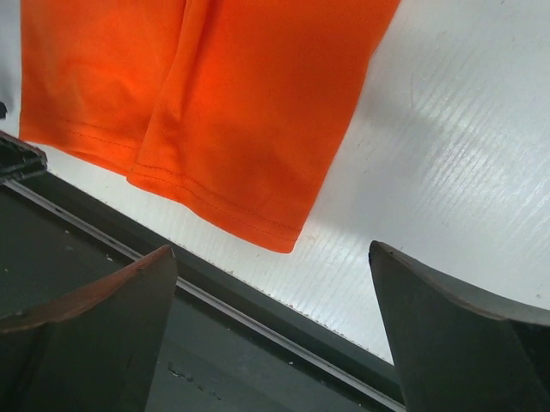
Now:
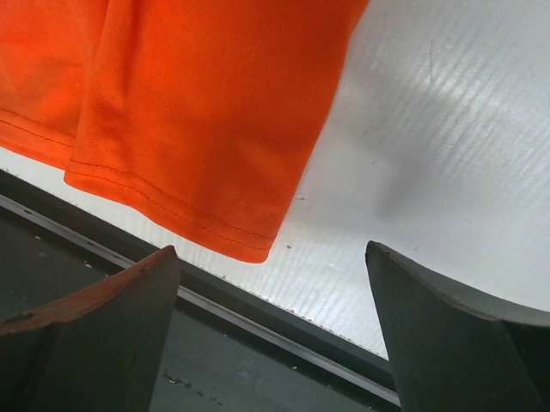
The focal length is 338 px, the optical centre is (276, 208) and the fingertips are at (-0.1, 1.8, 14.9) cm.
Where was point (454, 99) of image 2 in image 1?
[430, 121]
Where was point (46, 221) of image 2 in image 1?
[74, 219]
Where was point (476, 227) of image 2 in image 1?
[449, 228]
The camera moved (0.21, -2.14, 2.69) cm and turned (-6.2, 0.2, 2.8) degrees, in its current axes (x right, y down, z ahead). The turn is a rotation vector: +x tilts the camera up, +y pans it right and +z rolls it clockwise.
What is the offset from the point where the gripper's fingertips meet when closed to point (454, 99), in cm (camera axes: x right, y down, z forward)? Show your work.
In image 1: (430, 121)
Lens distortion: small
Corrected for the turn = (430, 121) rotated by (6.2, -0.2, -2.8) degrees = (429, 73)
Parallax in y = 73 - 99 = -26 px
Pixels from centre = 73 - 208 = -135 px
Depth = (focal length × move down - pixels from centre × move ahead) / parallax = (338 × (-2.14) - (-135) × 2.69) / (-26) = (-723.32 - (-363.15)) / (-26) = -360.17 / (-26) = 13.9 cm
Right of the camera = (x - centre x) × depth / focal length = (454 - 276) × 13.9 / 338 = 7.3 cm
Down from the camera = (y - centre y) × depth / focal length = (99 - 208) × 13.9 / 338 = -4.5 cm
From the fingertips = (right, down, depth) - fingertips = (7.3, -4.5, 13.9) - (-0.1, 1.8, 14.9) = (7.4, -6.3, -1.0) cm
If I closed now, would that point be between the fingertips? no
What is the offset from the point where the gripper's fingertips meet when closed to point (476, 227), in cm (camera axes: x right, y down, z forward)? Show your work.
In image 1: (449, 228)
Lens distortion: small
Corrected for the turn = (449, 228) rotated by (6.2, -0.2, -2.8) degrees = (448, 183)
Parallax in y = 183 - 227 = -44 px
Pixels from centre = 183 - 208 = -25 px
Depth = (focal length × move down - pixels from centre × move ahead) / parallax = (338 × (-2.14) - (-25) × 2.69) / (-44) = (-723.32 - (-67.25)) / (-44) = -656.07 / (-44) = 14.9 cm
Right of the camera = (x - centre x) × depth / focal length = (476 - 276) × 14.9 / 338 = 8.8 cm
Down from the camera = (y - centre y) × depth / focal length = (227 - 208) × 14.9 / 338 = 0.8 cm
From the fingertips = (right, down, depth) - fingertips = (8.8, 0.8, 14.9) - (-0.1, 1.8, 14.9) = (8.9, -1.0, 0.0) cm
If I closed now, would that point be between the fingertips? no
